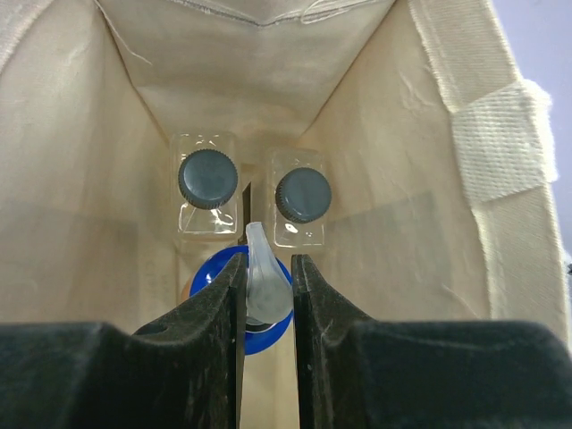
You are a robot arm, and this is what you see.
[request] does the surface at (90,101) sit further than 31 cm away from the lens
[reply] no
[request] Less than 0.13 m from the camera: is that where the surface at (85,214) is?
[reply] no
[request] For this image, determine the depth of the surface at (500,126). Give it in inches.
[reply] I'd estimate 5.0 in.
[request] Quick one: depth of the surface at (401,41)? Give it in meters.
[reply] 0.157 m or so.
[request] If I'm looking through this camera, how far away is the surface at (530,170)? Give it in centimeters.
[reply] 12.0 cm from the camera.
